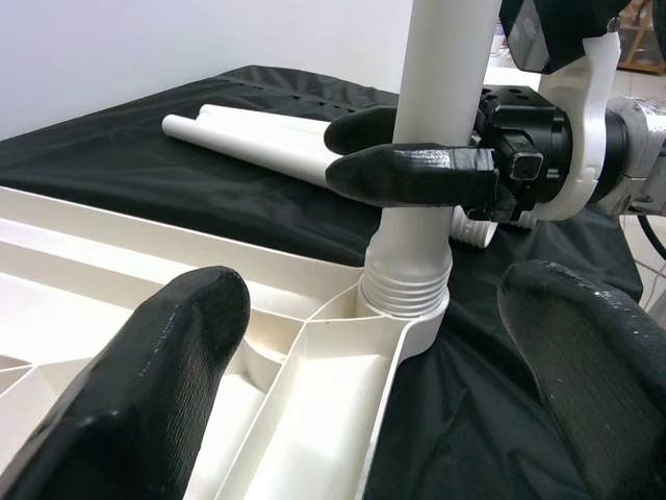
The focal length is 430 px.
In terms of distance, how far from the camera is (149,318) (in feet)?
0.229

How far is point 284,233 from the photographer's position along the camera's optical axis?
33.5 cm

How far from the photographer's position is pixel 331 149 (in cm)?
25.3

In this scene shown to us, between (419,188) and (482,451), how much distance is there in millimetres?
125

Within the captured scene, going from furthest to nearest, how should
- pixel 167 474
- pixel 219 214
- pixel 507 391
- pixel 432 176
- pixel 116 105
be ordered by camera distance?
1. pixel 116 105
2. pixel 219 214
3. pixel 507 391
4. pixel 432 176
5. pixel 167 474

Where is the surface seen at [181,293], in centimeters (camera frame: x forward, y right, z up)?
(7.8, -2.9, -0.8)

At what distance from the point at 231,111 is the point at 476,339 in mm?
369

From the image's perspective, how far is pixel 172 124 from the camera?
1.554 ft

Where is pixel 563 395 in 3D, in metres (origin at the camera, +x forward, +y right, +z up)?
(0.079, 0.042, -0.027)

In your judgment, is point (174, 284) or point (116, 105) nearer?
point (174, 284)

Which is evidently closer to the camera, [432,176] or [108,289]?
[432,176]

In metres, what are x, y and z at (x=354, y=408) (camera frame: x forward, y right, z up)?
(0.207, 0.007, -0.077)

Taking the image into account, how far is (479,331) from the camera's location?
0.261 metres

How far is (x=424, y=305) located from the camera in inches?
9.00

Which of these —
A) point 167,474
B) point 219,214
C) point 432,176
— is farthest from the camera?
point 219,214

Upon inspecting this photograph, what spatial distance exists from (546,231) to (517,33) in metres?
0.225

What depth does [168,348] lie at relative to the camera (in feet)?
0.212

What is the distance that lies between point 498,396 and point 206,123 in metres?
0.390

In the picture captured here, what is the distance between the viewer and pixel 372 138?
240 mm

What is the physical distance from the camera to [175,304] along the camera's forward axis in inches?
2.90

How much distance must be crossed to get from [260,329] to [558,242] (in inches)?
10.50

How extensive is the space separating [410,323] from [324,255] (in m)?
0.106
